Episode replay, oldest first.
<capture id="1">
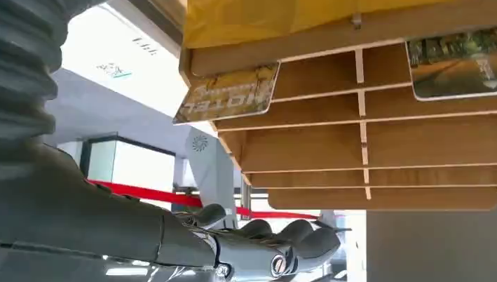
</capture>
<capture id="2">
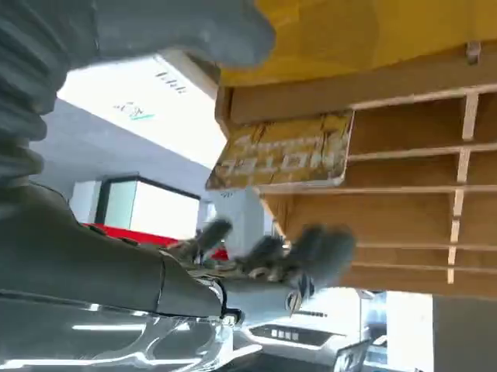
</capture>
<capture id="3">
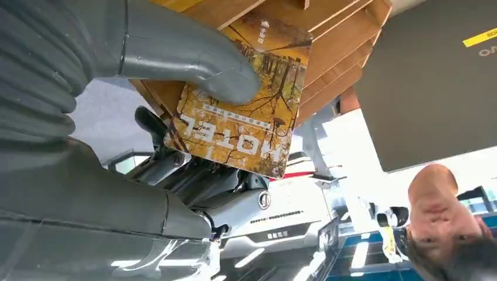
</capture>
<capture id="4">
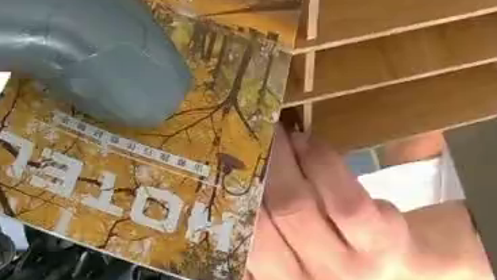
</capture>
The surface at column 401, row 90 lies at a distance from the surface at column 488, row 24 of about 39 mm.
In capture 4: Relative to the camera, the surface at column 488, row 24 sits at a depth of 247 mm.
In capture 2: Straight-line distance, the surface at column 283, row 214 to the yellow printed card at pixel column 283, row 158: 97 mm.
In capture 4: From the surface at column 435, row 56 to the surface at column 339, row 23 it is 46 mm.
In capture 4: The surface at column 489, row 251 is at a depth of 346 mm.
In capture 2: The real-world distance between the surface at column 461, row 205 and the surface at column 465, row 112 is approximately 57 mm.
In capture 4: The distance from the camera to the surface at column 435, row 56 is 241 mm.
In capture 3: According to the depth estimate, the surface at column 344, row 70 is 246 mm from the camera.
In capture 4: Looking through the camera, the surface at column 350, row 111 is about 265 mm away.
